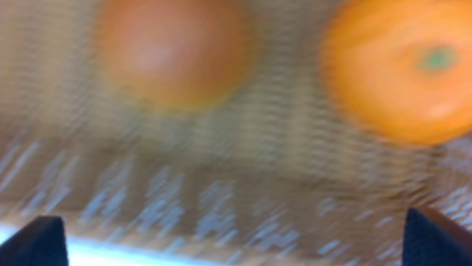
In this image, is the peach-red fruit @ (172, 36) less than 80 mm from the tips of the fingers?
no
